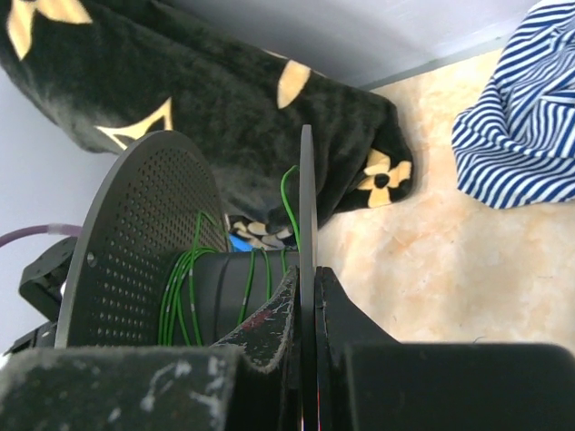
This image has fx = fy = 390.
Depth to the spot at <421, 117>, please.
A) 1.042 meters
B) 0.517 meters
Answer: B
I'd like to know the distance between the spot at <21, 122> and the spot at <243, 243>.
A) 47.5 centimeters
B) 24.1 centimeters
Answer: A
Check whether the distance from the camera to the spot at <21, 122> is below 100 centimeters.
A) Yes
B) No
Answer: A
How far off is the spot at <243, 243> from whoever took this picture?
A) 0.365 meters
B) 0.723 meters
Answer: B
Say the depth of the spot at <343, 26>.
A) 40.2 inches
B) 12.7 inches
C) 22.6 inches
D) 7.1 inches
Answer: C
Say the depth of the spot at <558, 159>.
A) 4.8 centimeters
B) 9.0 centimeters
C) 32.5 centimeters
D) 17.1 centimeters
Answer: C
